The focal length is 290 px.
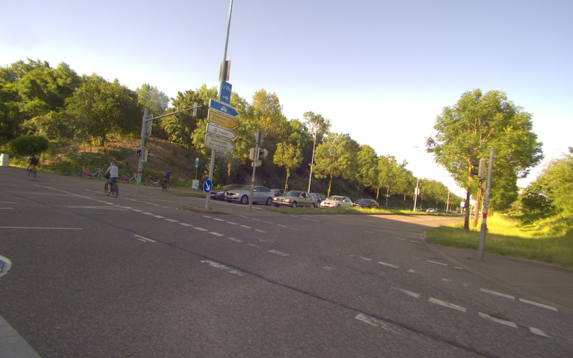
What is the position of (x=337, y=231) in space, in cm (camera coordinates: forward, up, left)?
(1229, -179, -209)

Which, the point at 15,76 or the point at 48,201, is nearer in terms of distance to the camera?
the point at 48,201

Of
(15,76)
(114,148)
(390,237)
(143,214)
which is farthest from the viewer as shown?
(15,76)

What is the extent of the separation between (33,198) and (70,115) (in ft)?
89.6

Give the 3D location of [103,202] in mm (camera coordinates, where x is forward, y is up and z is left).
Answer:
(11744, -605, 7361)

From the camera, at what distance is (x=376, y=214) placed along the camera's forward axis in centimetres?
2846

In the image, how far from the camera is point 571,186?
39.4 metres

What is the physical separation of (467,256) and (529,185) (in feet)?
223

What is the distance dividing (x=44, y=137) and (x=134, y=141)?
10163 millimetres

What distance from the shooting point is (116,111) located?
34485mm

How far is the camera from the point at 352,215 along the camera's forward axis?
23.1 meters

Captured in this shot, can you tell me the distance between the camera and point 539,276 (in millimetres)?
7896

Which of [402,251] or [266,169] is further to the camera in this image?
[266,169]

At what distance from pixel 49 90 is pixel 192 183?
2621 centimetres

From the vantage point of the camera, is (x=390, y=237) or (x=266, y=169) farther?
(x=266, y=169)

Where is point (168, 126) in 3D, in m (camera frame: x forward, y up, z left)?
(43.75, 8.65, 17.77)

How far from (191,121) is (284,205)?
94.9 ft

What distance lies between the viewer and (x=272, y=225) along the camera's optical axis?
1146 centimetres

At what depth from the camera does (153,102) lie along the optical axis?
58.7m

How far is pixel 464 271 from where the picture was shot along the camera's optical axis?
25.0 ft

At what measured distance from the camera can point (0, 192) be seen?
1085 cm

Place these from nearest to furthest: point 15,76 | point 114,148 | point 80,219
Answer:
point 80,219 < point 114,148 < point 15,76

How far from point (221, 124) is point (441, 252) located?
32.6 ft
